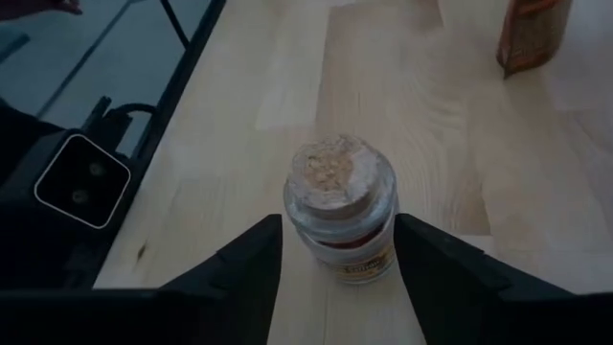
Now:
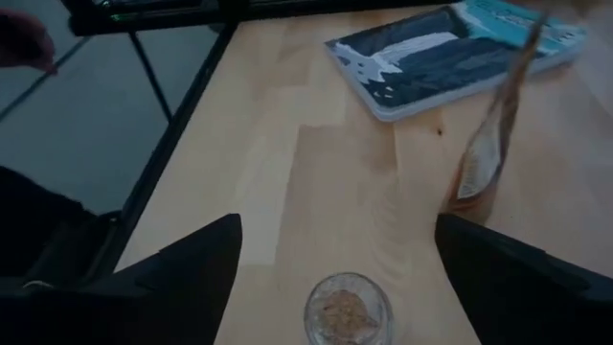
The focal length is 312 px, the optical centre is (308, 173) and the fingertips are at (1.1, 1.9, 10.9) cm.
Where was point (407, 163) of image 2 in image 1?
[454, 16]
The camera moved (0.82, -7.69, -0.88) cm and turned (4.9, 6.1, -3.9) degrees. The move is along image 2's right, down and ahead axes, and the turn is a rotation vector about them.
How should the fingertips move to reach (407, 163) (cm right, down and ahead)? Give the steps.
Same point in image 1: (454, 16)
Lens distortion: small
Corrected for the turn = (454, 16) rotated by (-4.9, -6.1, 3.9) degrees = (419, 62)
Disparity in y = 62 - 163 = -101 px
Pixels from centre = 62 - 173 = -111 px
Depth = (focal length * move down - pixels from centre * move ahead) / disparity = (312 * (-7.69) - (-111) * (-0.88)) / (-101) = (-2399.28 - 97.68) / (-101) = -2496.96 / (-101) = 24.7 cm
Right of the camera = (x - centre x) * depth / focal length = (407 - 308) * 24.7 / 312 = 7.8 cm
Down from the camera = (y - centre y) * depth / focal length = (163 - 173) * 24.7 / 312 = -0.8 cm
From the fingertips = (right, down, depth) - fingertips = (7.8, -0.8, 24.7) - (1.1, 1.9, 10.9) = (6.7, -2.7, 13.8) cm
Is that point where the fingertips would close? no
